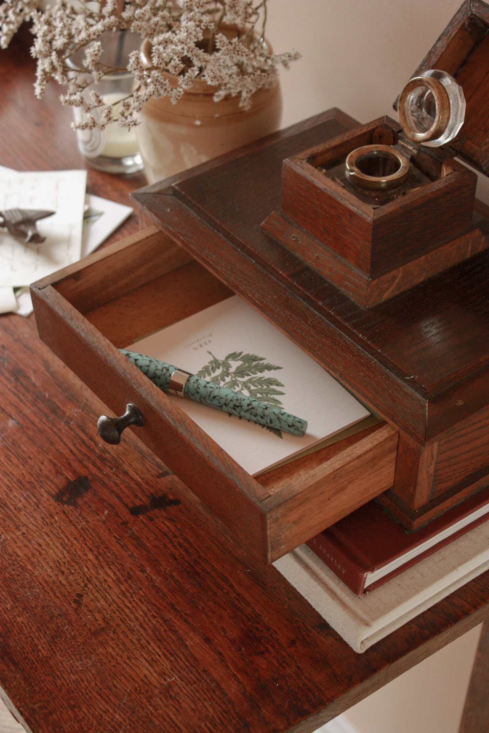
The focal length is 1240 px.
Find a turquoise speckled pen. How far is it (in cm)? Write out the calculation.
Pixel: (214, 394)
Opposite edges: (120, 352), (305, 431)
Span in the image = sqrt((305 - 120)^2 + (431 - 352)^2) = 201 px
Real span ≈ 12.5 cm
Depth = focal length * real span / span in the image = 1240 * 12.5 / 201 = 77.1 cm
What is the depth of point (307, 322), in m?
0.76
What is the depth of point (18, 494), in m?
0.81
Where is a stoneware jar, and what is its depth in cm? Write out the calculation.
Pixel: (201, 126)
Opposite edges: (138, 141), (280, 105)
Span in the image = sqrt((280 - 138)^2 + (141 - 105)^2) = 146 px
Real span ≈ 10.9 cm
Depth = focal length * real span / span in the image = 1240 * 10.9 / 146 = 92.6 cm
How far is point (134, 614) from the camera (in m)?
0.74
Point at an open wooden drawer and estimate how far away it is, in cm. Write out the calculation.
Pixel: (207, 470)
Opposite edges: (66, 267), (330, 522)
Span in the image = sqrt((330 - 66)^2 + (522 - 267)^2) = 367 px
Real span ≈ 22.5 cm
Depth = focal length * real span / span in the image = 1240 * 22.5 / 367 = 76.0 cm
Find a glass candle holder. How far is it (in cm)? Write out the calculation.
Pixel: (112, 91)
Opposite edges: (109, 171), (112, 32)
Span in the image = sqrt((112 - 109)^2 + (171 - 32)^2) = 139 px
Real span ≈ 11.9 cm
Depth = focal length * real span / span in the image = 1240 * 11.9 / 139 = 106.2 cm
